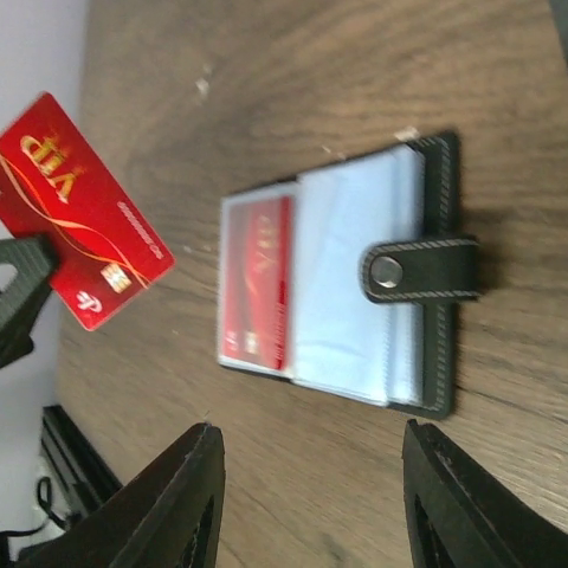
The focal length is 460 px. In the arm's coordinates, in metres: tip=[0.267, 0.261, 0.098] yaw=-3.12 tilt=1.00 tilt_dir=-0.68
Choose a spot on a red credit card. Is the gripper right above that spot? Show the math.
Red credit card: pixel (40, 176)
Going straight down, the gripper lands at: (511, 414)
Gap right in the picture: about -0.133 m
Gap up in the picture: about 0.090 m
Picture right, in the arm's axes = (cos(yaw), sin(yaw)) = (cos(-3.12), sin(-3.12)) = (-1.000, -0.022)
Picture up, in the arm's axes = (-sin(yaw), cos(yaw)) = (0.022, -1.000)
Move = gap right * picture right + gap up * picture up = -0.133 * (-1.000, -0.022) + 0.090 * (0.022, -1.000) = (0.135, -0.087) m
Target = tip + move = (0.267, 0.261) + (0.135, -0.087) = (0.402, 0.174) m
Length of the move = sqrt(0.135^2 + (-0.087)^2) = 0.161 m
Lined up (within 0.02 m)? 0.161 >= 0.02, so no
